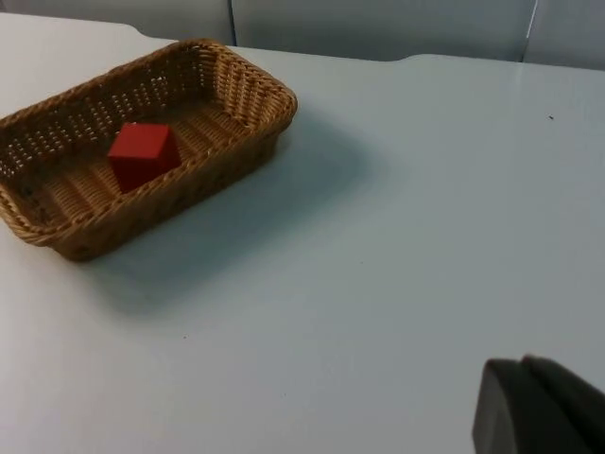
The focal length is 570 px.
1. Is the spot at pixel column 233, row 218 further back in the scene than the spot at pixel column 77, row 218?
Yes
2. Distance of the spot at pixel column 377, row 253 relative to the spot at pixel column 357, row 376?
Somewhere around 12.9 centimeters.
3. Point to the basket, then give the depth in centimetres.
column 210, row 158, 52.7 centimeters
